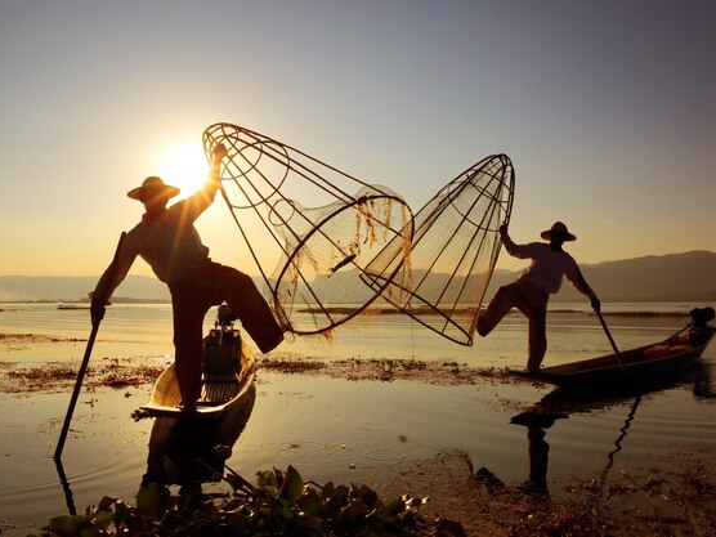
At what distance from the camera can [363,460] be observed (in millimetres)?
7164

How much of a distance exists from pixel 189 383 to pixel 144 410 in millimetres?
611

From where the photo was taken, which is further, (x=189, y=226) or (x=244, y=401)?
(x=244, y=401)

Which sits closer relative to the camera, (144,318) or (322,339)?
(322,339)

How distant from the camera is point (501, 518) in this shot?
5152 mm

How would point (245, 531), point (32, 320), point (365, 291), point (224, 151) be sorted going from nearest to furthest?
point (245, 531), point (224, 151), point (365, 291), point (32, 320)

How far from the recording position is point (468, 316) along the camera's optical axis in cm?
951

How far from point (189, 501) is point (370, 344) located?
77.8 ft

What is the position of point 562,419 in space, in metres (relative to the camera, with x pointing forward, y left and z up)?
(9.57, -3.75, -2.77)

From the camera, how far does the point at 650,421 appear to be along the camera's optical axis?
9.40 metres

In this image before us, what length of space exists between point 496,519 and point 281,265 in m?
4.06

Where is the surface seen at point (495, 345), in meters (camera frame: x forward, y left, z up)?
(24.49, -6.45, -3.64)

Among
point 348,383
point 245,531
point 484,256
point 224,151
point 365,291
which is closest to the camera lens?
point 245,531

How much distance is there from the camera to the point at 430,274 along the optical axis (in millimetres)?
9746

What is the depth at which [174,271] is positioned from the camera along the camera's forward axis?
6.74 metres

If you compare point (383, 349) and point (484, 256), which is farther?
point (383, 349)

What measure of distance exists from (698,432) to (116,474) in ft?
29.4

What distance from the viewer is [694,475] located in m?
6.33

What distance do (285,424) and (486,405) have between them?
428 cm

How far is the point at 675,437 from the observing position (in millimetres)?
8373

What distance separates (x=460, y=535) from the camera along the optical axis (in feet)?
9.85

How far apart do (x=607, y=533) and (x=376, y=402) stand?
6847 millimetres

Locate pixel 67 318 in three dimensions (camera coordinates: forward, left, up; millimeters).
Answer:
(60908, 34060, -5898)
